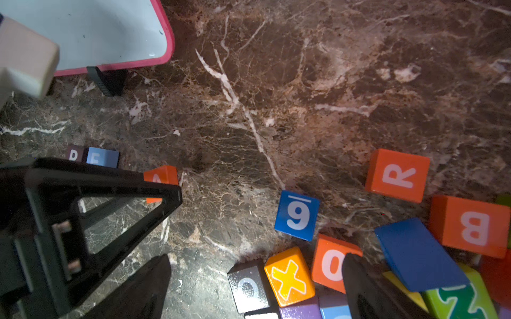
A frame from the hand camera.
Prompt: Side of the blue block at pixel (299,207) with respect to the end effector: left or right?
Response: Right

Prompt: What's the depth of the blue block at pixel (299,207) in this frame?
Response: About 13.8 cm

